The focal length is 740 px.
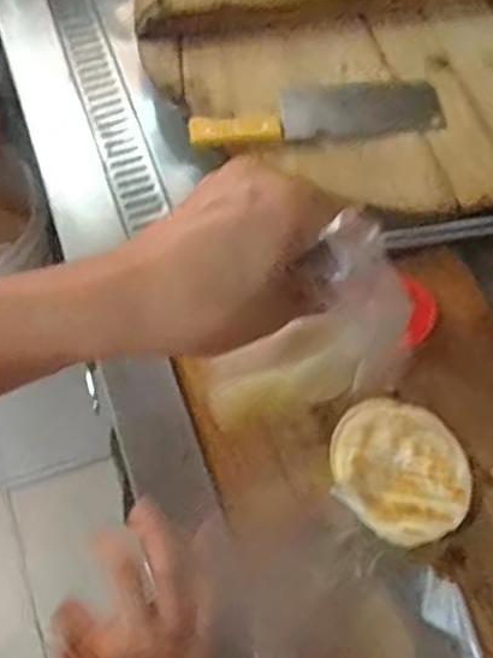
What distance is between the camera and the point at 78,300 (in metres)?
0.282

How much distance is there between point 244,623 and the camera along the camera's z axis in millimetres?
613

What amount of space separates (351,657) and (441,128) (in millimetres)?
526

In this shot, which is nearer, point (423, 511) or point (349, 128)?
point (423, 511)

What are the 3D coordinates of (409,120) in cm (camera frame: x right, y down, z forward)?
(17.1, -22.3, 81.2)

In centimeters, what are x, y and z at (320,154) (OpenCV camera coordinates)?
(7.6, -18.4, 79.2)

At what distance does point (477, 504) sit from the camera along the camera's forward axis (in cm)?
66.7

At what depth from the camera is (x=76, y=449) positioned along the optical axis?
1.459 meters

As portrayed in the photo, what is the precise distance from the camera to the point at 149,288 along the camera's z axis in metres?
0.288

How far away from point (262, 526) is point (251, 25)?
0.539 metres

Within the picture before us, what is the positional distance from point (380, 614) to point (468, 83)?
553 millimetres

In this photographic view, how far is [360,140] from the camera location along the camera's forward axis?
0.801 m

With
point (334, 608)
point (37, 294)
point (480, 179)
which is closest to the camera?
point (37, 294)

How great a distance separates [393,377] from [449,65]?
37.0cm

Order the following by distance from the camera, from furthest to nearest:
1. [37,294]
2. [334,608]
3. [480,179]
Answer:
1. [480,179]
2. [334,608]
3. [37,294]

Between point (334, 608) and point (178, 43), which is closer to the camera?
point (334, 608)

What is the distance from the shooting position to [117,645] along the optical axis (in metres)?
0.411

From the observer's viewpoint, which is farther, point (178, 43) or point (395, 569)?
point (178, 43)

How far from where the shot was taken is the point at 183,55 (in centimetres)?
81.7

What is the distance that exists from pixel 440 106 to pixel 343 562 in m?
0.485

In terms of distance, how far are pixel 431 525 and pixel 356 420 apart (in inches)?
4.14

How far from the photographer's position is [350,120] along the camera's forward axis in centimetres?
80.9

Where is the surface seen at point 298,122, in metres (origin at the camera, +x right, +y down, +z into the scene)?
(0.054, -0.223, 0.806)
